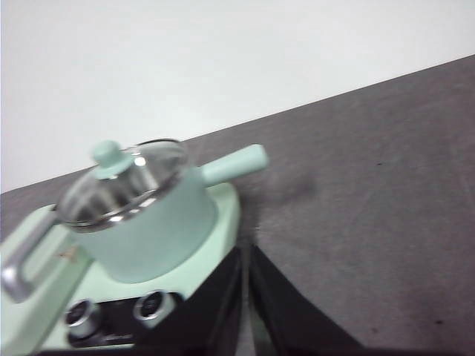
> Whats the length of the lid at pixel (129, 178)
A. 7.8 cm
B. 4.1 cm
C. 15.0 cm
C
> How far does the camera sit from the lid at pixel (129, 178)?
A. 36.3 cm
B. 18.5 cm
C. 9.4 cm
A
